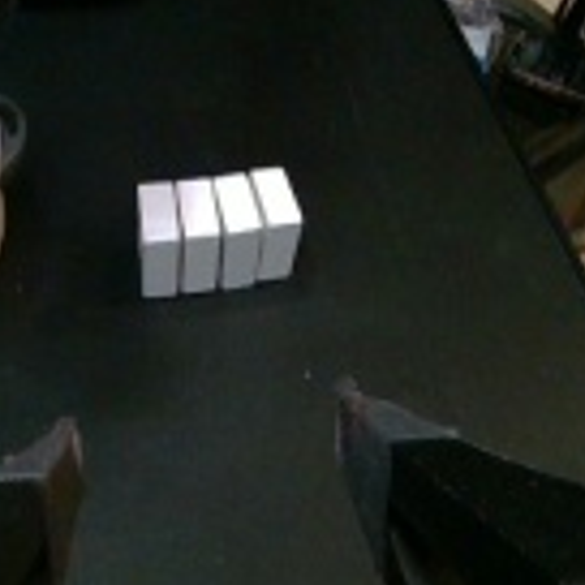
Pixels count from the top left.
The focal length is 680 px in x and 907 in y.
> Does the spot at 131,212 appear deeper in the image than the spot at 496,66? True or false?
false
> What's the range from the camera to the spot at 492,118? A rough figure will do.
0.55 m, roughly.
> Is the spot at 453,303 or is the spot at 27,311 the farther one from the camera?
That's the spot at 453,303.
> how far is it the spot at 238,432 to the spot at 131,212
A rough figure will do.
Somewhere around 0.14 m.
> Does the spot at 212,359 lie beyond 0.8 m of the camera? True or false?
false
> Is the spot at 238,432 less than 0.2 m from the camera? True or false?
false
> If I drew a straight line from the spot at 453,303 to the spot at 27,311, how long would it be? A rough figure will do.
0.27 m
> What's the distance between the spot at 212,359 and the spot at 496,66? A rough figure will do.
About 0.76 m apart.
